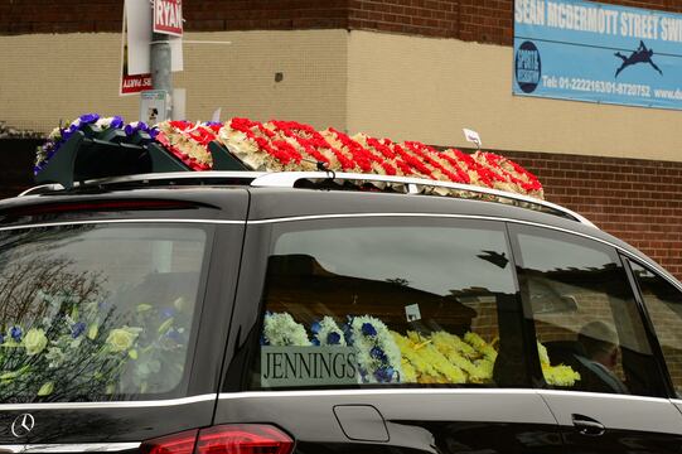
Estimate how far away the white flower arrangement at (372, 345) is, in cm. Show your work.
Edges: (364, 315), (385, 384)
Physical span ≈ 25.4 cm
Span in the image = √((385 - 364)² + (384 - 315)²) = 72 px
Focal length ≈ 3820 px
Distance = focal length × physical span / span in the image = 3820 × 25.4 / 72 = 1347.6 cm
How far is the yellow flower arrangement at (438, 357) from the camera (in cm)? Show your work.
Edges: (399, 356), (497, 356)
Physical span ≈ 35.7 cm
Span in the image = 497 - 399 = 98 px
Distance = focal length × physical span / span in the image = 3820 × 35.7 / 98 = 1391.6 cm
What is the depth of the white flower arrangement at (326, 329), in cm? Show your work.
Edges: (310, 332), (345, 332)
Physical span ≈ 11.9 cm
Span in the image = 345 - 310 = 35 px
Distance = focal length × physical span / span in the image = 3820 × 11.9 / 35 = 1298.8 cm
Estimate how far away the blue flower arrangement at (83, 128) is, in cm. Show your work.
Edges: (34, 159), (124, 119)
Physical span ≈ 36.4 cm
Span in the image = √((124 - 34)² + (159 - 119)²) = 98 px
Distance = focal length × physical span / span in the image = 3820 × 36.4 / 98 = 1418.9 cm
